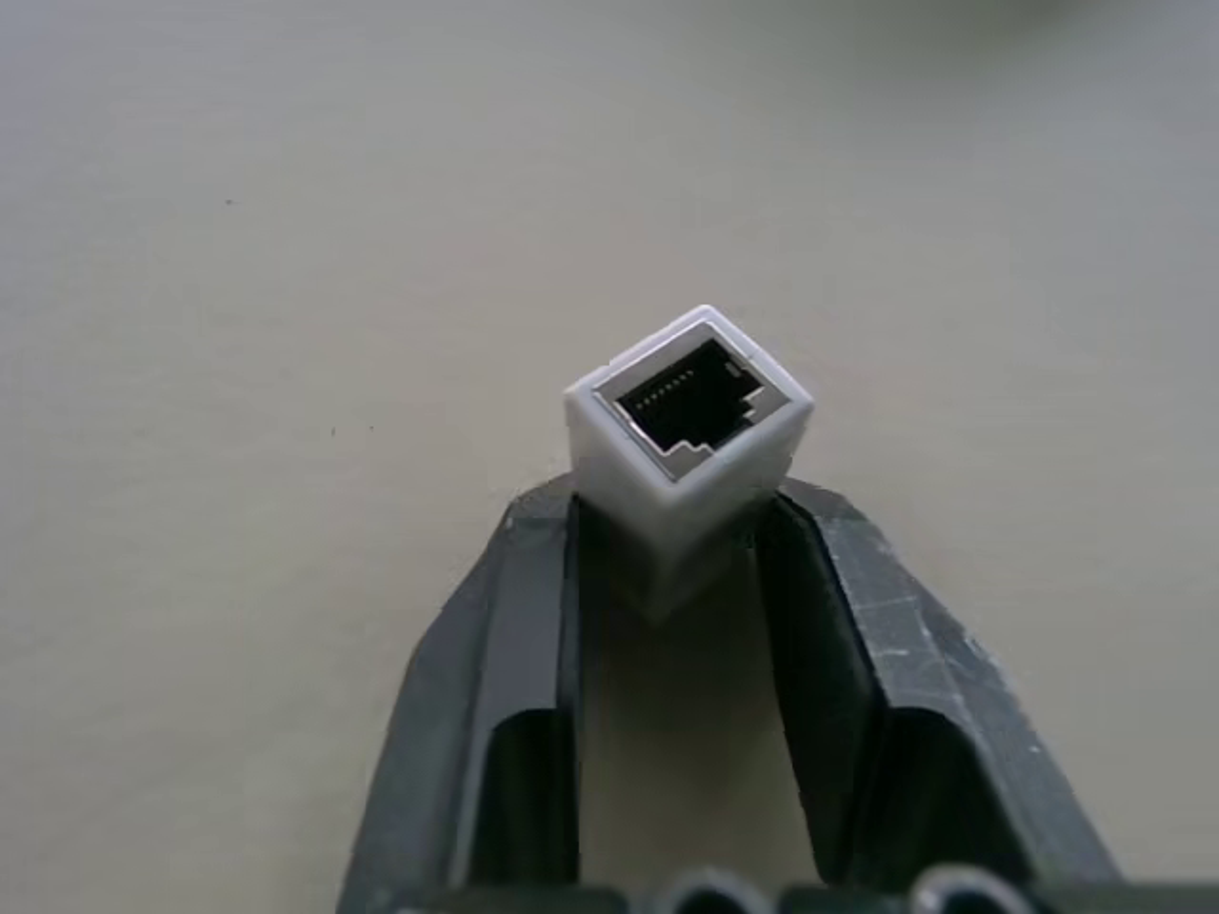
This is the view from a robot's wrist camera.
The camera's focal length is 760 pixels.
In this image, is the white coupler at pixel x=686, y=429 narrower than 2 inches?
Yes.
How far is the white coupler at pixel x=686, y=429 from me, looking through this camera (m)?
It's roughly 0.082 metres from the lens.
